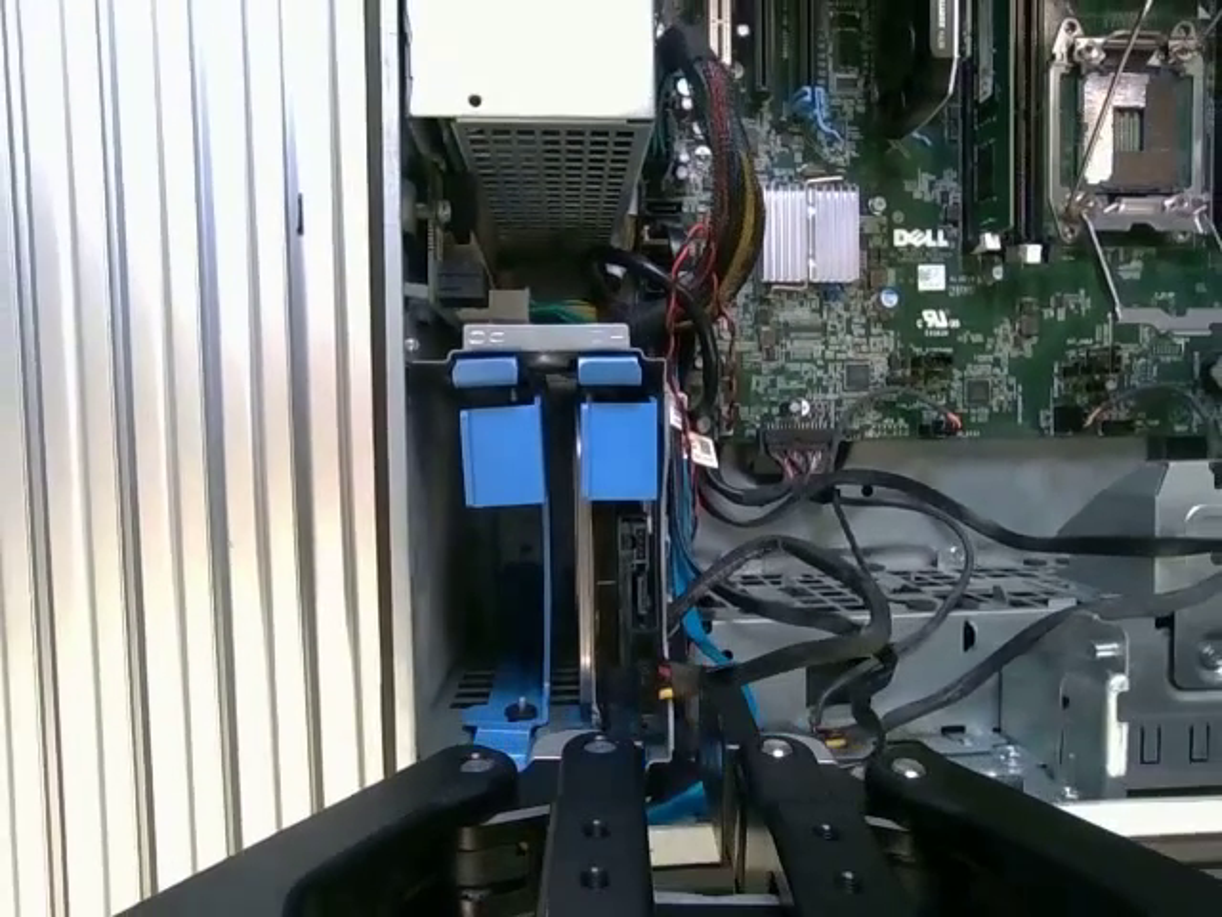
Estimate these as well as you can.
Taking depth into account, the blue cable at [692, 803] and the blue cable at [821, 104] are 28.9 centimeters apart.
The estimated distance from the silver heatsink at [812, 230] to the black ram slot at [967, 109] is 9.1 centimeters.
